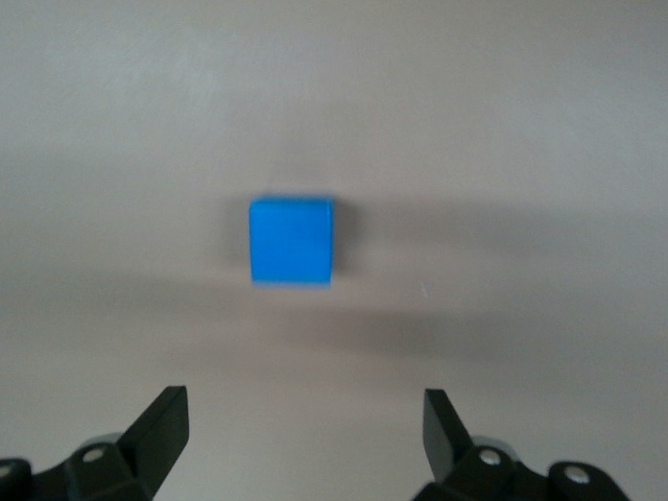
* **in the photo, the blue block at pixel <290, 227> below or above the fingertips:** Above
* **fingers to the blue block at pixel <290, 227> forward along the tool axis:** 8.0 centimeters
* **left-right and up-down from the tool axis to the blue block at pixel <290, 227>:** Left by 1.5 centimeters, then up by 6.6 centimeters
